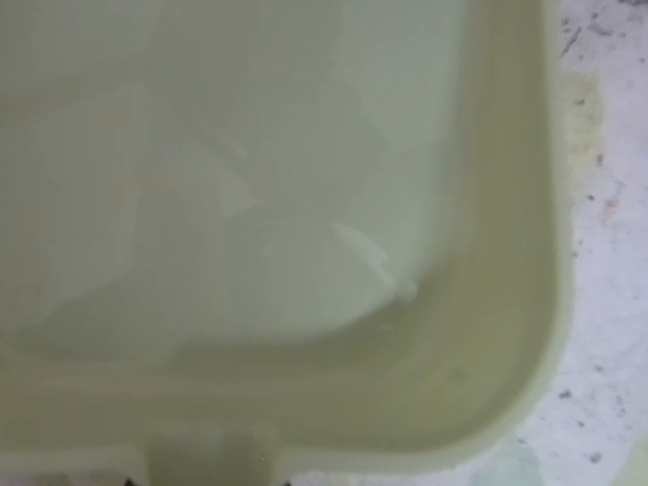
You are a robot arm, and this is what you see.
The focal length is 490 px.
Depth to the point at 555,443, please. Answer: Approximately 12.9 centimeters.
camera to the point at 604,290 distance pls Answer: Approximately 13.0 centimeters.
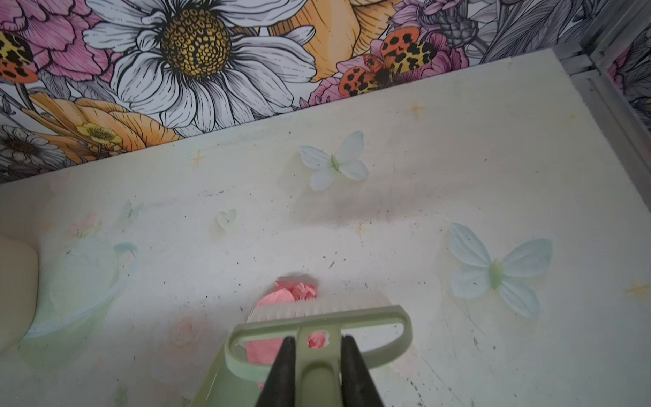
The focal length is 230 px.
Depth to the point at 593,44, please. Answer: Approximately 37.0 centimeters.
camera to the point at 406,160 distance pls Answer: Approximately 34.1 centimeters.
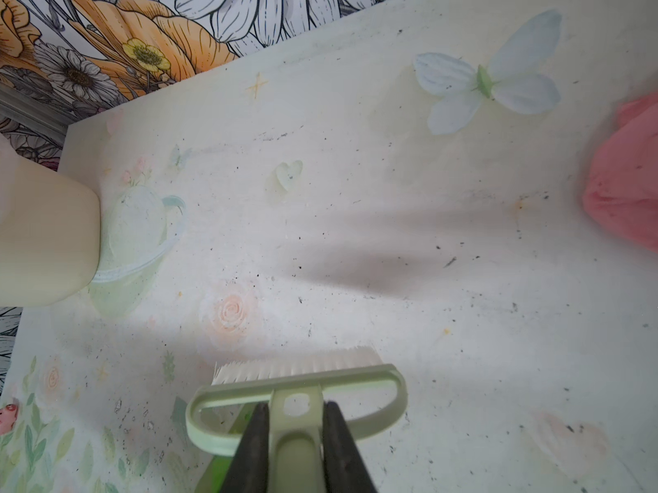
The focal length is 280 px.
Depth to the point at 106,99, please. Answer: Approximately 49.8 centimeters.
camera to the point at 204,301 distance pls Answer: Approximately 31.1 centimeters.
